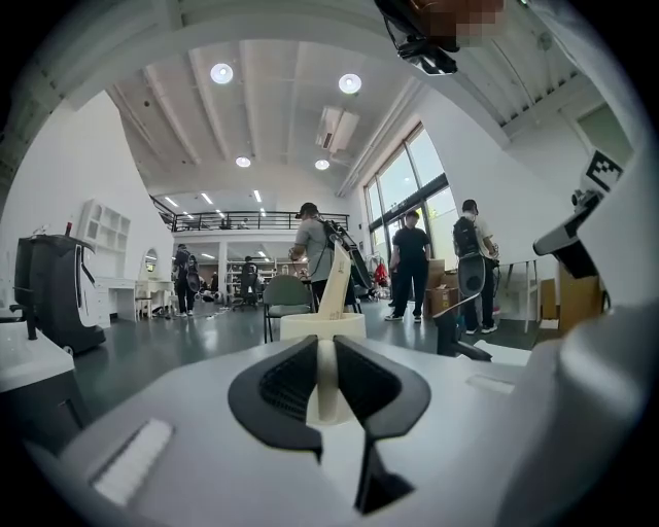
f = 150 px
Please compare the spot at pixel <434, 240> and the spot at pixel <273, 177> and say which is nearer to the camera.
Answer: spot at pixel <434, 240>
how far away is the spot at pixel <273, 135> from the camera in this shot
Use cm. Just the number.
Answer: 482
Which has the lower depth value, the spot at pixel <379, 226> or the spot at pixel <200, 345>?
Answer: spot at pixel <200, 345>
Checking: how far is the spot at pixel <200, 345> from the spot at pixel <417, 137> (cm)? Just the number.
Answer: 619
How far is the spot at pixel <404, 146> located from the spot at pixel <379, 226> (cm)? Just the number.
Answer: 272
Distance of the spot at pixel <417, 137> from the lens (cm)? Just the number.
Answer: 320
